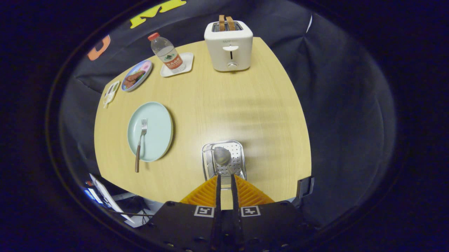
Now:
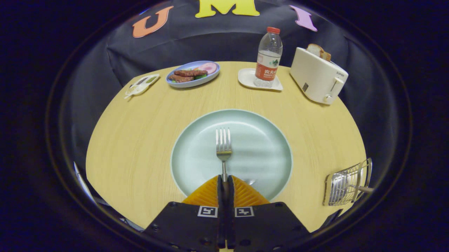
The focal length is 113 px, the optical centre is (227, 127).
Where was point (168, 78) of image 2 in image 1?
[123, 84]
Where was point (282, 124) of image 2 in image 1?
[179, 103]
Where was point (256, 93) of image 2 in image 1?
[172, 79]
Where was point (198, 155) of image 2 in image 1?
[138, 132]
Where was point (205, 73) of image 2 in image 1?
[142, 73]
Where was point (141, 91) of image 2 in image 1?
[111, 98]
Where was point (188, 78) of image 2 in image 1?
[132, 82]
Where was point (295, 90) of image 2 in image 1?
[207, 64]
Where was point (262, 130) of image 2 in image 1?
[162, 111]
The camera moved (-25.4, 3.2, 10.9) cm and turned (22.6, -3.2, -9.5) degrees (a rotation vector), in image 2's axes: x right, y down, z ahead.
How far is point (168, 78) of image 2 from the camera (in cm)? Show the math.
Same point in image 1: (123, 84)
Lens distortion: too large to triangulate
Estimated depth ≈ 33.7 cm
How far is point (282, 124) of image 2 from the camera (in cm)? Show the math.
Same point in image 1: (179, 103)
Lens distortion: too large to triangulate
Estimated depth ≈ 23.8 cm
